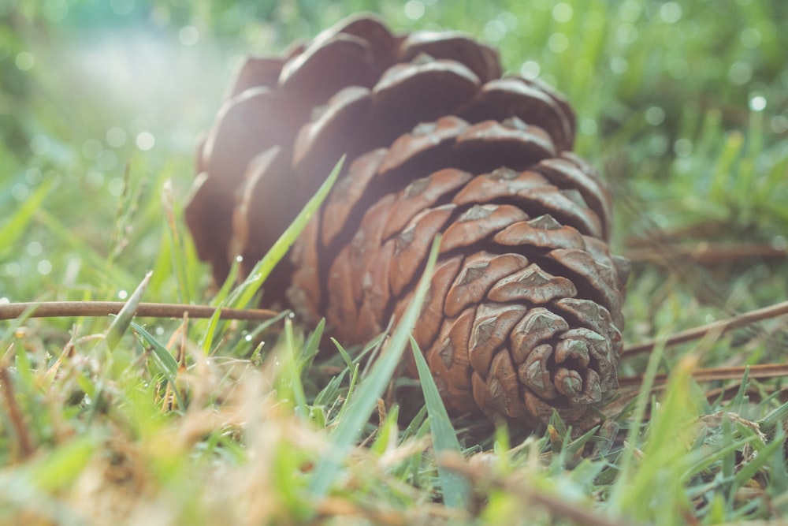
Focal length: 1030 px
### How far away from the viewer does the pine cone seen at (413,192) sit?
Somewhere near 189mm.

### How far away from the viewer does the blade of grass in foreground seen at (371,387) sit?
Somewhere near 141mm.

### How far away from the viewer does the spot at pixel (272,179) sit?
Somewhere near 203mm.

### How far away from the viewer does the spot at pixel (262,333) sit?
Somewhere near 199mm.

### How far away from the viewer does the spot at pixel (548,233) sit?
Somewhere near 176mm.

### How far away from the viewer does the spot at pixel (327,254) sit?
Somewhere near 199mm.

